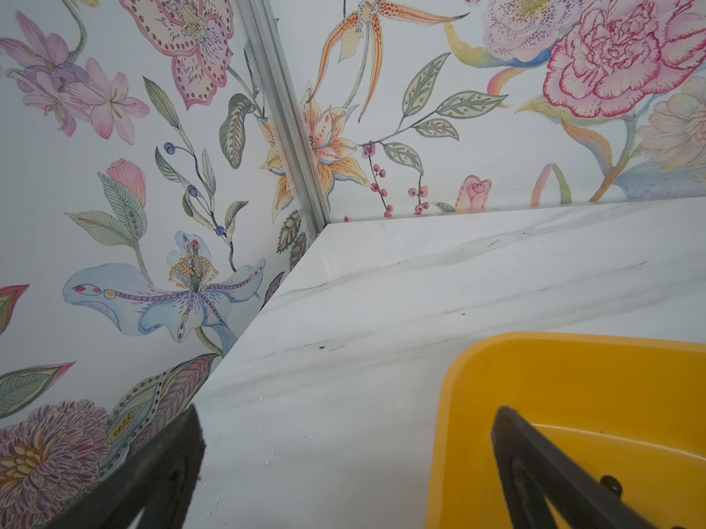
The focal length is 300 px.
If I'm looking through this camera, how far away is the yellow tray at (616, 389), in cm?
It's 16.5 centimetres away.
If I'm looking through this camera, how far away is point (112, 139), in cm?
It's 27.2 centimetres away.
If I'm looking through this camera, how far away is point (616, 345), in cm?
It's 15.6 centimetres away.
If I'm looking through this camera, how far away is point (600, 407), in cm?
It's 17.2 centimetres away.
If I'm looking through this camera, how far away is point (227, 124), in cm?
It's 39.4 centimetres away.
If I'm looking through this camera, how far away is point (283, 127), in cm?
It's 48.7 centimetres away.
